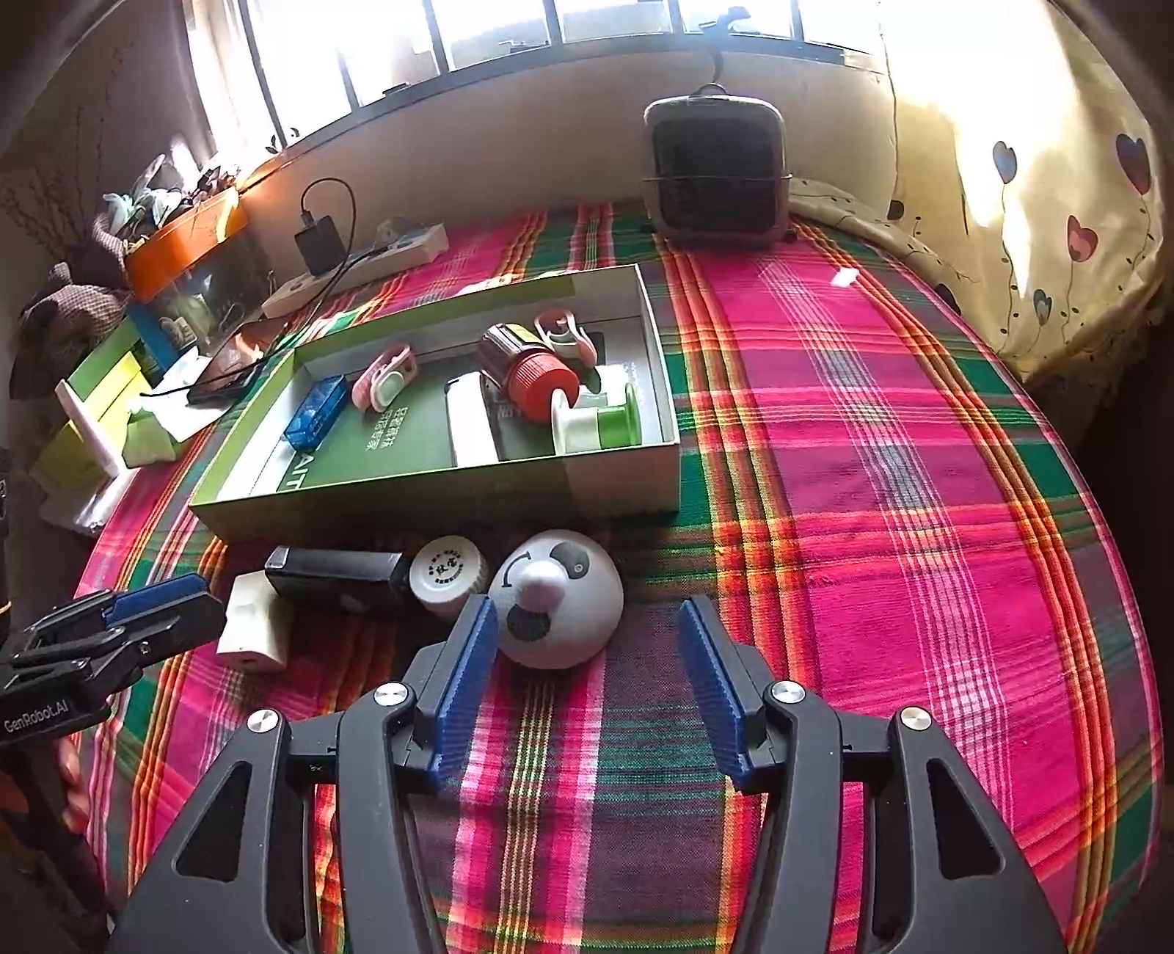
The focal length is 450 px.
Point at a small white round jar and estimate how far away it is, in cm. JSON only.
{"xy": [450, 573], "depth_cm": 14.0}
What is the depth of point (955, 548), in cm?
12.8
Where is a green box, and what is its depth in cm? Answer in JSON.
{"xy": [624, 478], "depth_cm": 14.8}
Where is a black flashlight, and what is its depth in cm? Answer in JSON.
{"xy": [334, 573], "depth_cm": 13.8}
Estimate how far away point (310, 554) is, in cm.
14.6
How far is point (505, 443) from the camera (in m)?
0.201
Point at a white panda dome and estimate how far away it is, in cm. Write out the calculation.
Position in the image: (562, 595)
Opposite edges: (542, 533), (571, 667)
Size in the image = sqrt((571 - 542)^2 + (667 - 533)^2) = 137 px
True size: about 4.2 cm
Distance from the camera = focal length * true size / size in the image = 450 * 4.2 / 137 = 13.8 cm
